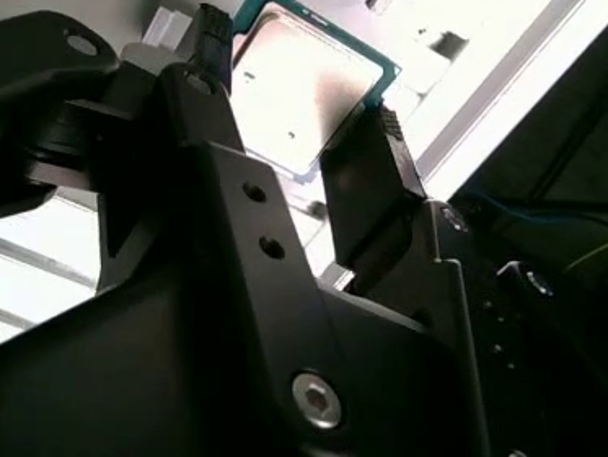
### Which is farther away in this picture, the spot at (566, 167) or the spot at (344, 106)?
The spot at (566, 167).

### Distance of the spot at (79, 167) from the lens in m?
0.107 m.

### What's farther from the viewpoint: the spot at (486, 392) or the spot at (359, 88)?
The spot at (359, 88).

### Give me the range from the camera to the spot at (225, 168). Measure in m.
0.092 m.

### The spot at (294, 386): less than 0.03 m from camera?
Nope.

